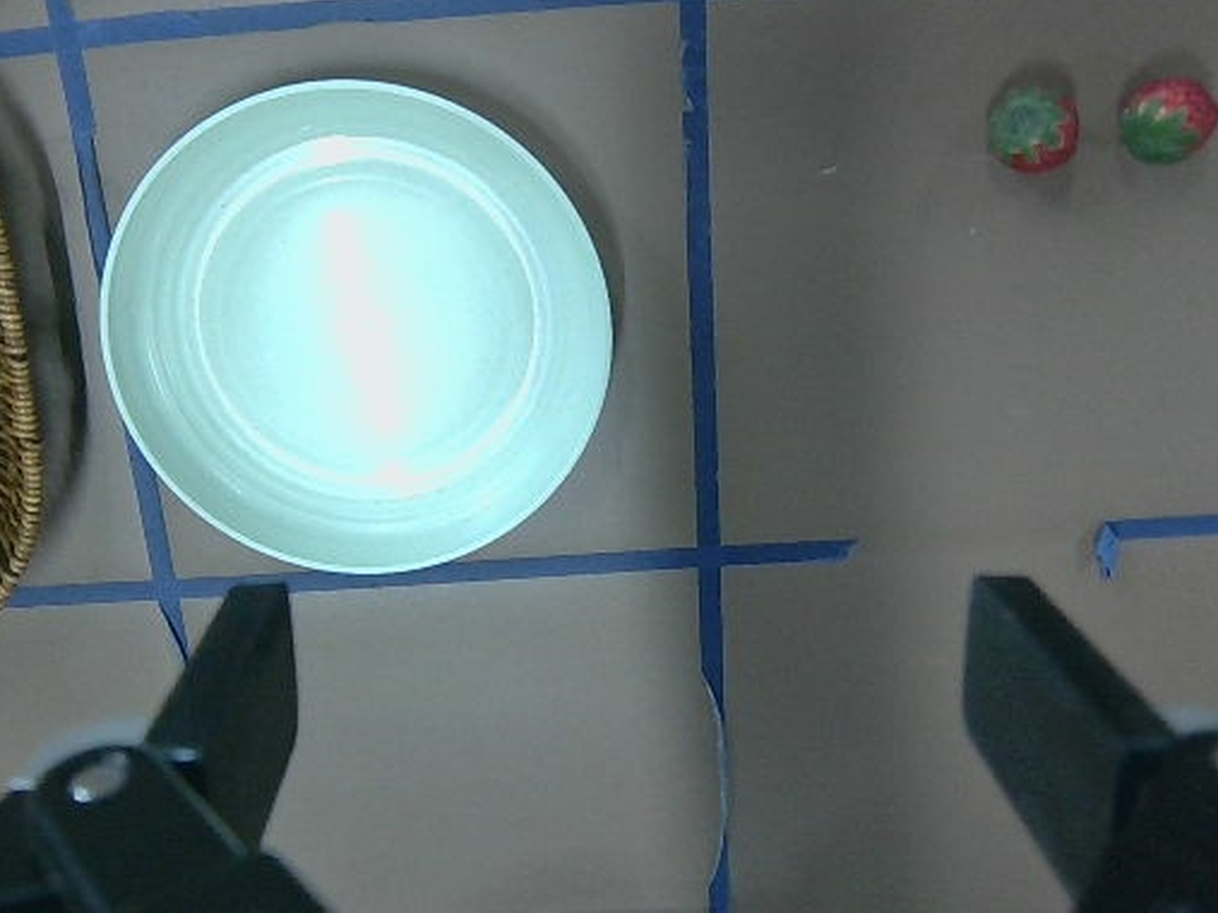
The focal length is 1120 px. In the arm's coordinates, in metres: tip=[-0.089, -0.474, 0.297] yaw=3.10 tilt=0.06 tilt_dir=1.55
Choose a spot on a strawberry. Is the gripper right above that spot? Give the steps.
Strawberry: at (1171, 114)
Going straight down, the gripper lands at: (591, 243)
Error right in the image: about 0.210 m
Error up in the image: about 0.046 m
Image right, in the arm's axes = (cos(yaw), sin(yaw)) = (cos(3.10), sin(3.10)) = (-0.999, 0.042)
Image up, in the arm's axes = (-sin(yaw), cos(yaw)) = (-0.042, -0.999)
Move = error right * image right + error up * image up = 0.210 * (-0.999, 0.042) + 0.046 * (-0.042, -0.999) = (-0.212, -0.037) m
Goal = tip + move = (-0.089, -0.474) + (-0.212, -0.037) = (-0.301, -0.511) m
Distance to move = sqrt((-0.212)^2 + (-0.037)^2) = 0.215 m
Lined up (within 0.02 m)? 0.215 >= 0.02, so no
